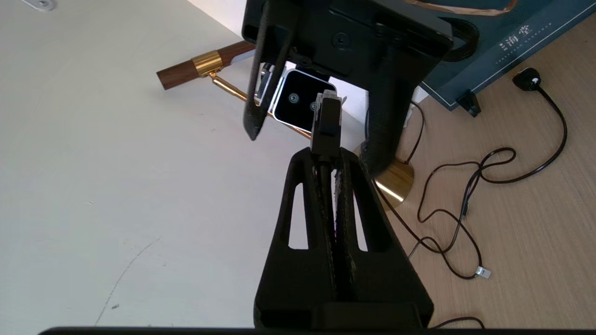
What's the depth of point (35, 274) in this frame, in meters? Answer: 0.35 m
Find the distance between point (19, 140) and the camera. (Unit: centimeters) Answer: 41 cm
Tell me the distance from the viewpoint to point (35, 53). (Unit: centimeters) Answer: 49 cm
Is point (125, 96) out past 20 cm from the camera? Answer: yes
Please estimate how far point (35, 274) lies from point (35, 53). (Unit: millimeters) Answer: 360 mm
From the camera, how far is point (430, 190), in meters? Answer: 0.56 m
